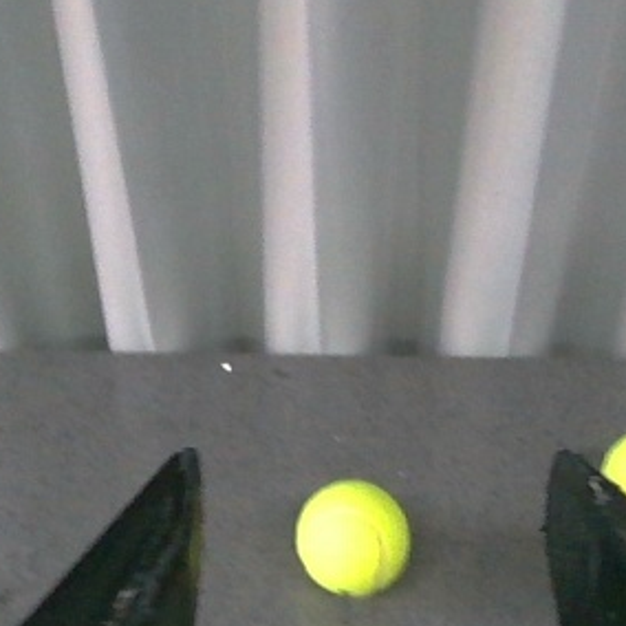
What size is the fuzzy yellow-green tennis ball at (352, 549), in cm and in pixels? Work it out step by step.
True size ~ 6.7 cm
Opposite edges: (352, 481), (352, 596)
Size in pixels = 596 - 481 = 115 px
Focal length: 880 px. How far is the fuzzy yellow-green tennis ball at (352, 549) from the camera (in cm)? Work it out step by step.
Distance from the camera = focal length * true size / size in pixels = 880 * 6.7 / 115 = 51.3 cm
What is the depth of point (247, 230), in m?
0.692
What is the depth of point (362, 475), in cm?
62.9
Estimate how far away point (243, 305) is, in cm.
73.9
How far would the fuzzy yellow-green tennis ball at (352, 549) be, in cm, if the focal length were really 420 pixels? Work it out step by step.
Distance from the camera = focal length * true size / size in pixels = 420 * 6.7 / 115 = 24.5 cm
